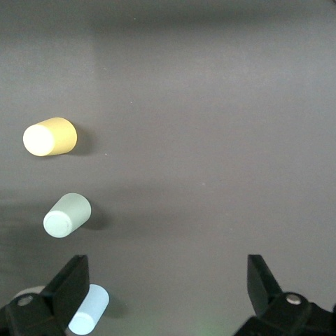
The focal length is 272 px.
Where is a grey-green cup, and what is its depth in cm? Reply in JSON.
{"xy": [66, 215], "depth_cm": 51.6}
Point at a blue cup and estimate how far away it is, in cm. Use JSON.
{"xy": [89, 310], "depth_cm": 57.4}
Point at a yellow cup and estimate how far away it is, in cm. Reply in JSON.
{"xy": [48, 136], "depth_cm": 48.2}
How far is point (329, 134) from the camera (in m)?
0.56
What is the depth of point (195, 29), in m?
0.52
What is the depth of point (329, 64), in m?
0.53
